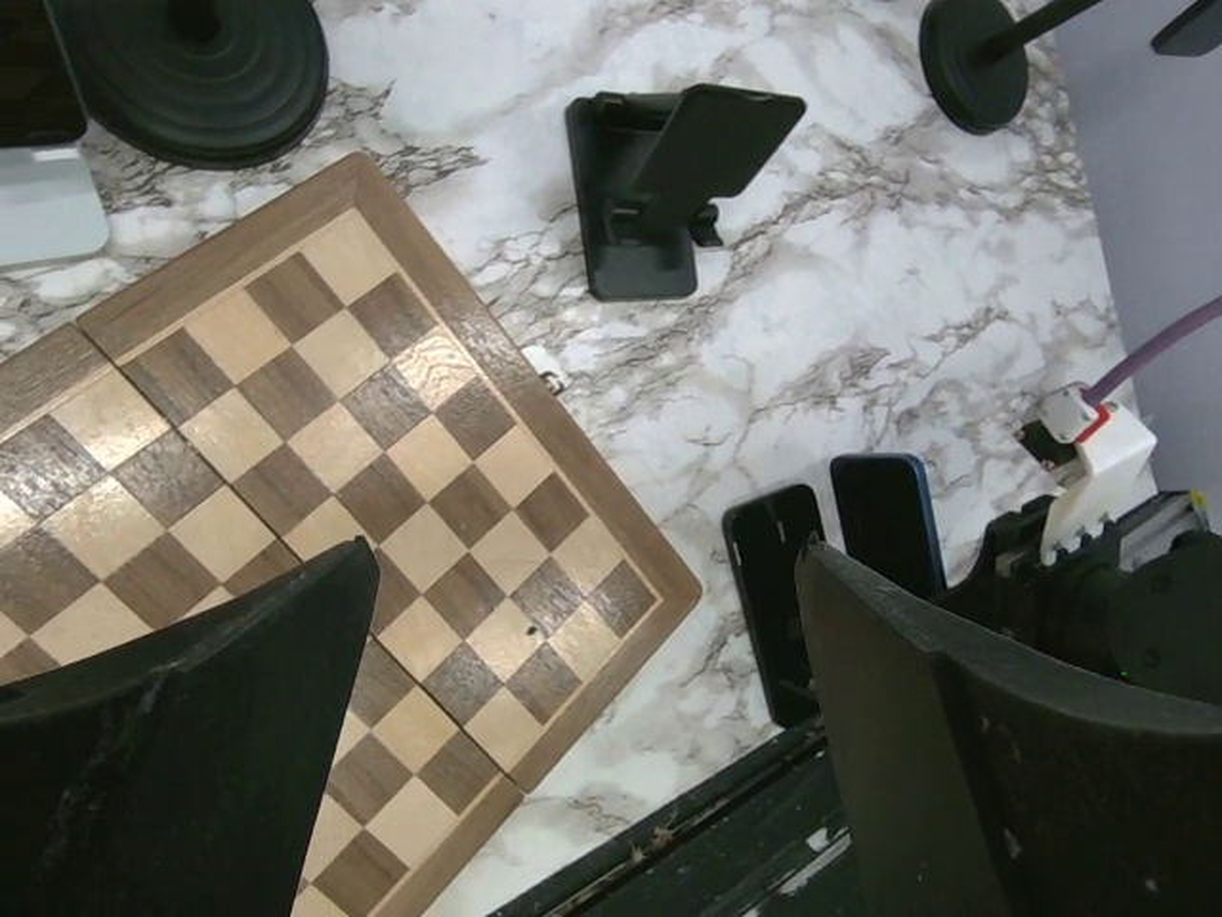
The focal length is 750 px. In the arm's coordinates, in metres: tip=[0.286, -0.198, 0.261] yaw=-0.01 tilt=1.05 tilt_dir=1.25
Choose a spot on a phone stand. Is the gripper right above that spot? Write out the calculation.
Phone stand: pixel (652, 153)
Spot straight below the gripper: (368, 548)
Offset right in the picture ≈ 0.108 m
Offset up in the picture ≈ 0.184 m
Picture right, in the arm's axes = (cos(yaw), sin(yaw)) = (cos(-0.01), sin(-0.01)) = (1.000, -0.010)
Picture up, in the arm's axes = (-sin(yaw), cos(yaw)) = (0.010, 1.000)
Move = offset right × picture right + offset up × picture up = 0.108 × (1.000, -0.010) + 0.184 × (0.010, 1.000) = (0.110, 0.183) m
Target = tip + move = (0.286, -0.198) + (0.110, 0.183) = (0.396, -0.015) m
Length of the move = √(0.110² + 0.183²) = 0.214 m
Lined up (within 0.02 m)? 0.214 ≥ 0.02, so no
